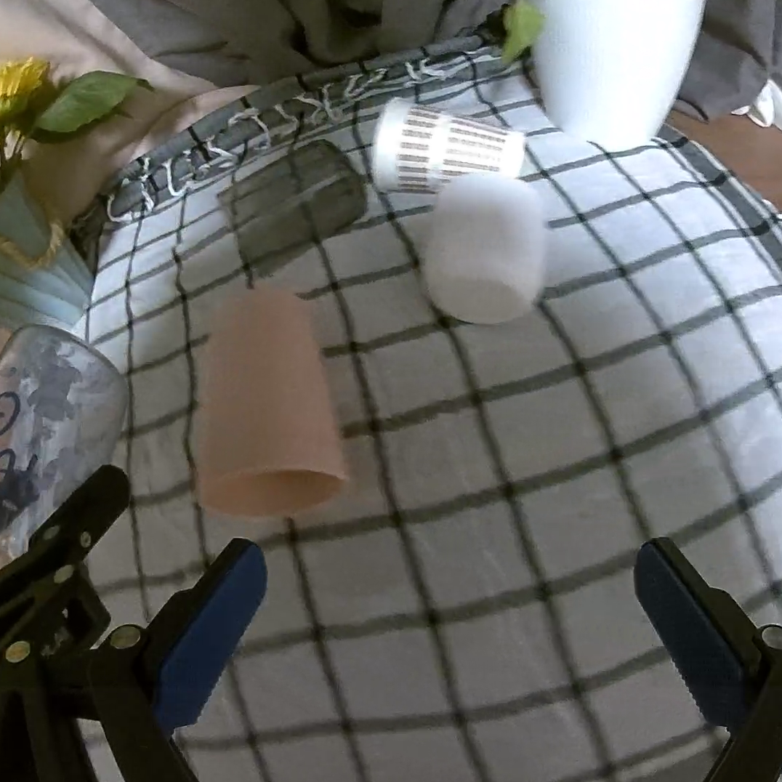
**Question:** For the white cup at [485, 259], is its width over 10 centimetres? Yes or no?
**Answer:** No

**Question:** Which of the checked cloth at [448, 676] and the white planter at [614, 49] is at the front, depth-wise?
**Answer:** The checked cloth

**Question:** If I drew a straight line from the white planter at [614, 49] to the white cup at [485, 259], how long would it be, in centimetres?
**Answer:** ~20.3 centimetres

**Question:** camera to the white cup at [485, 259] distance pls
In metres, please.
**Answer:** ~0.209 metres

